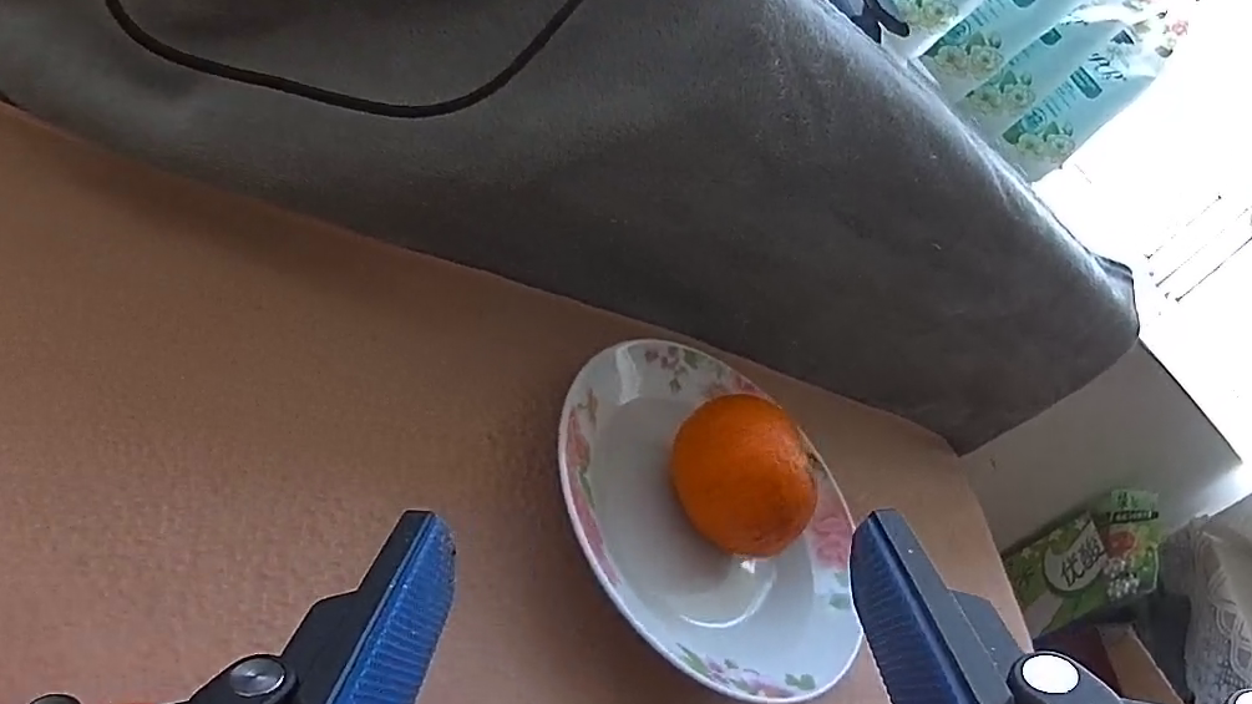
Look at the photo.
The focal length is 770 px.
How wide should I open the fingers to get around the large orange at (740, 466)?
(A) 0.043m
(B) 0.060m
B
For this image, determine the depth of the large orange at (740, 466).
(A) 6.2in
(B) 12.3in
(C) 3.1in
B
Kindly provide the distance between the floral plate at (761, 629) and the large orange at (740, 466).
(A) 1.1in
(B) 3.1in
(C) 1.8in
B
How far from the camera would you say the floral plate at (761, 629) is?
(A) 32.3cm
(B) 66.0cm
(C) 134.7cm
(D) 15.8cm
A
